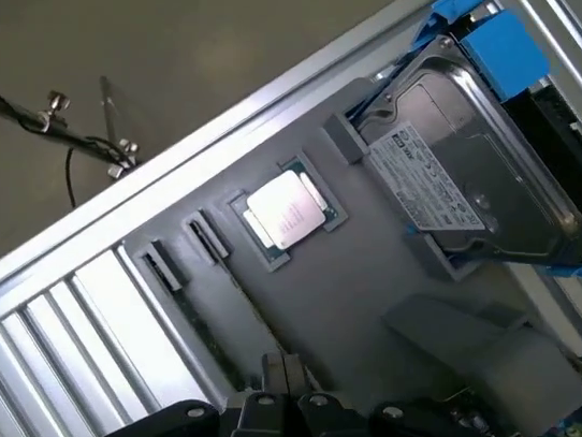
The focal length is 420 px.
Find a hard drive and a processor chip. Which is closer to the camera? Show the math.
Hard drive: pixel (459, 166), depth ≈ 18.0 cm
Processor chip: pixel (285, 208), depth ≈ 27.5 cm
Comparison: 18.0 < 27.5
Answer: hard drive
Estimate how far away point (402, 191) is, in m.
0.25
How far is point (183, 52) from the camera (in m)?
1.17
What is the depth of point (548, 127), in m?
0.14
